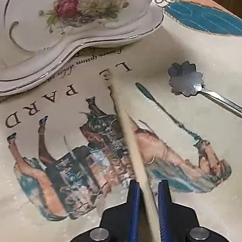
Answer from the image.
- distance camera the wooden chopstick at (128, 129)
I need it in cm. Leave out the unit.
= 15.6
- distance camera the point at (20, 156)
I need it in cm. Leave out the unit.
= 14.9
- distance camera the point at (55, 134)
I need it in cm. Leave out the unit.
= 15.8
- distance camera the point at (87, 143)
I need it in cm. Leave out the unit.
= 15.1
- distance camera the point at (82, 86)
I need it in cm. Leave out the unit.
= 18.7
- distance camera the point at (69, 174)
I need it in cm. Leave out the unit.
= 14.0
